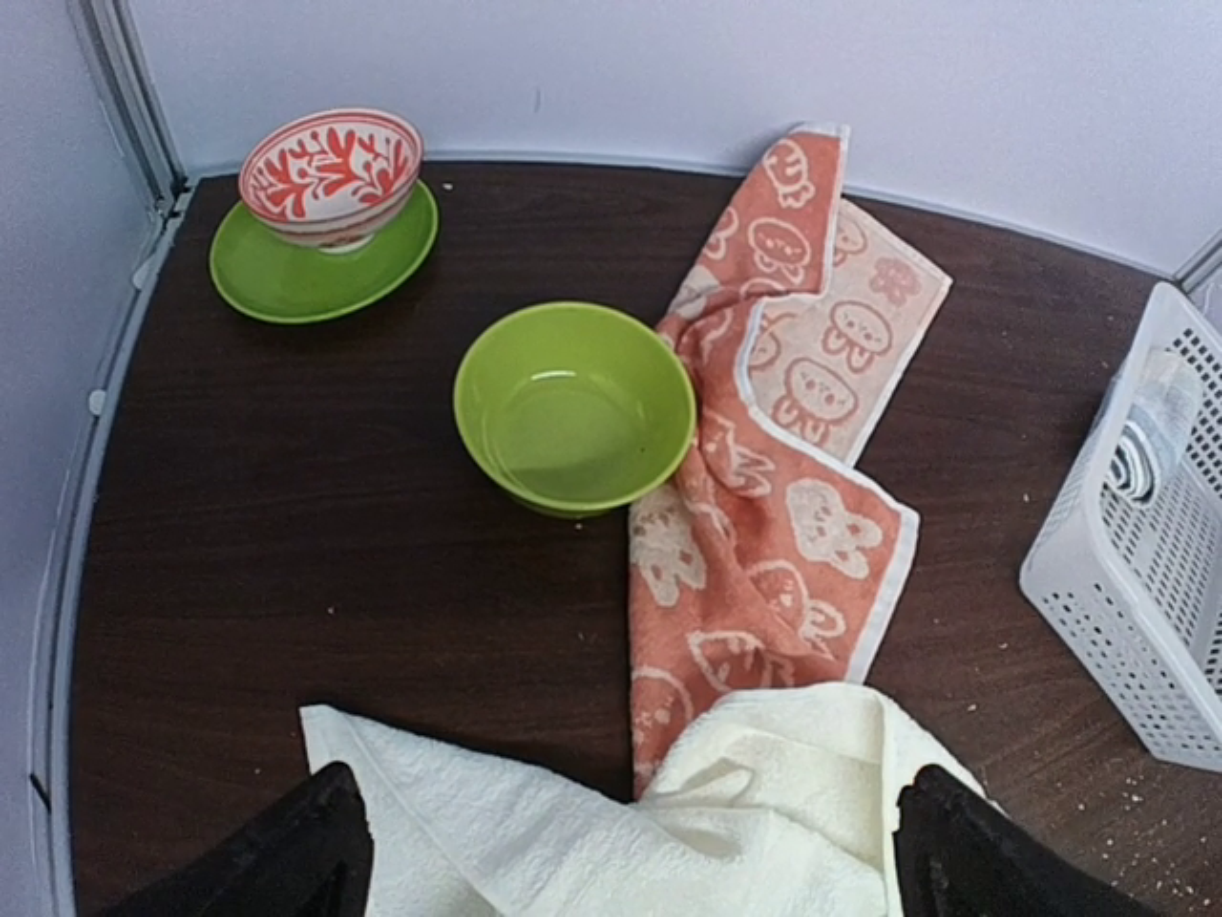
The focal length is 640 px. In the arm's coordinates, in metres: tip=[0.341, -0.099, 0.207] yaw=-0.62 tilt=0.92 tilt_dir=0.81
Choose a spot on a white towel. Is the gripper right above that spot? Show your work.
White towel: at (766, 816)
Where the gripper would land: (555, 796)
Offset right in the picture ≈ 0.094 m
Offset up in the picture ≈ -0.011 m
Picture right, in the arm's axes = (cos(yaw), sin(yaw)) = (cos(-0.62), sin(-0.62)) = (0.814, -0.581)
Picture up, in the arm's axes = (-sin(yaw), cos(yaw)) = (0.581, 0.814)
Move = offset right · picture right + offset up · picture up = 0.094 · (0.814, -0.581) + (-0.011) · (0.581, 0.814) = (0.070, -0.064) m
Goal = tip + move = (0.341, -0.099) + (0.070, -0.064) = (0.411, -0.163) m
Distance to move = √(0.070² + (-0.064)²) = 0.095 m
Lined up (within 0.02 m)? 0.095 ≥ 0.02, so no
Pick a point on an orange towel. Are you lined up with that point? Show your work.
Orange towel: at (770, 554)
Where the gripper would land: (555, 796)
Offset right in the picture ≈ 0.104 m
Offset up in the picture ≈ 0.119 m
Picture right, in the arm's axes = (cos(yaw), sin(yaw)) = (cos(-0.62), sin(-0.62)) = (0.814, -0.581)
Picture up, in the arm's axes = (-sin(yaw), cos(yaw)) = (0.581, 0.814)
Move = offset right · picture right + offset up · picture up = 0.104 · (0.814, -0.581) + 0.119 · (0.581, 0.814) = (0.154, 0.036) m
Goal = tip + move = (0.341, -0.099) + (0.154, 0.036) = (0.495, -0.063) m
Distance to move = √(0.154² + 0.036²) = 0.158 m
Lined up (within 0.02 m)? 0.158 ≥ 0.02, so no
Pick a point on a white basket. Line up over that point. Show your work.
White basket: at (1121, 577)
Where the gripper would land: (555, 796)
Offset right in the picture ≈ 0.267 m
Offset up in the picture ≈ 0.080 m
Picture right, in the arm's axes = (cos(yaw), sin(yaw)) = (cos(-0.62), sin(-0.62)) = (0.814, -0.581)
Picture up, in the arm's axes = (-sin(yaw), cos(yaw)) = (0.581, 0.814)
Move = offset right · picture right + offset up · picture up = 0.267 · (0.814, -0.581) + 0.080 · (0.581, 0.814) = (0.264, -0.090) m
Goal = tip + move = (0.341, -0.099) + (0.264, -0.090) = (0.605, -0.189) m
Distance to move = √(0.264² + (-0.090)²) = 0.279 m
Lined up before moving (within 0.02 m)? 0.279 ≥ 0.02, so no
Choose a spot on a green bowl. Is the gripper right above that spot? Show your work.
Green bowl: at (575, 402)
Where the gripper would land: (555, 796)
Offset right in the picture ≈ 0.002 m
Offset up in the picture ≈ 0.195 m
Picture right, in the arm's axes = (cos(yaw), sin(yaw)) = (cos(-0.62), sin(-0.62)) = (0.814, -0.581)
Picture up, in the arm's axes = (-sin(yaw), cos(yaw)) = (0.581, 0.814)
Move = offset right · picture right + offset up · picture up = 0.002 · (0.814, -0.581) + 0.195 · (0.581, 0.814) = (0.115, 0.158) m
Goal = tip + move = (0.341, -0.099) + (0.115, 0.158) = (0.456, 0.059) m
Distance to move = √(0.115² + 0.158²) = 0.195 m
Lined up (within 0.02 m)? 0.195 ≥ 0.02, so no
